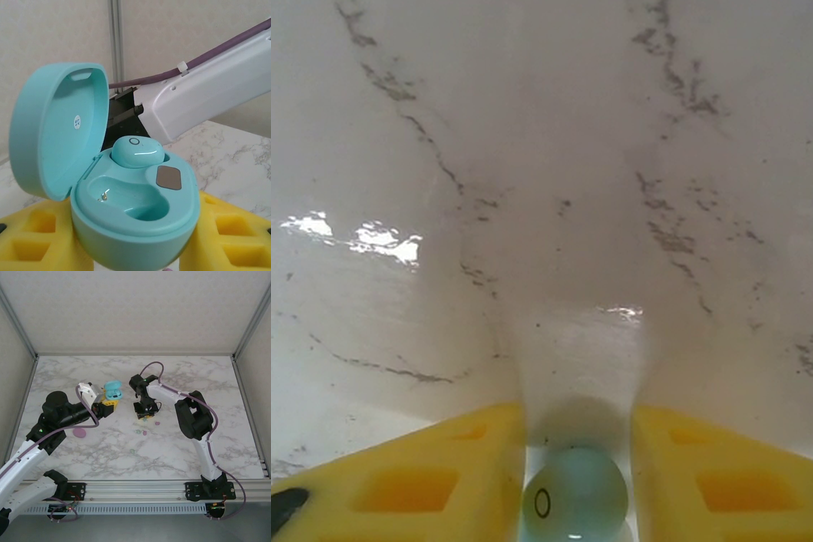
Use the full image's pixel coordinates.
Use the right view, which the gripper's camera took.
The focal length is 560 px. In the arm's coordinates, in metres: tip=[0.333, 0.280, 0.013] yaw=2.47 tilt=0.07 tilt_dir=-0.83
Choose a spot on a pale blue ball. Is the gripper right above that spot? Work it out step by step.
Pale blue ball: at (574, 498)
Where the gripper would land: (584, 423)
Gap right in the picture ≈ -0.001 m
Gap up in the picture ≈ -0.002 m
Picture right, in the arm's axes = (cos(yaw), sin(yaw)) = (cos(2.47), sin(2.47)) = (-0.783, 0.622)
Picture up, in the arm's axes = (-sin(yaw), cos(yaw)) = (-0.622, -0.783)
Move = gap right * picture right + gap up * picture up = -0.001 * (-0.783, 0.622) + (-0.002) * (-0.622, -0.783) = (0.002, 0.001) m
Target = tip + move = (0.333, 0.280) + (0.002, 0.001) = (0.335, 0.281) m
Distance to move = sqrt(0.002^2 + 0.001^2) = 0.002 m
Lined up (within 0.02 m)? 0.002 < 0.02, so yes
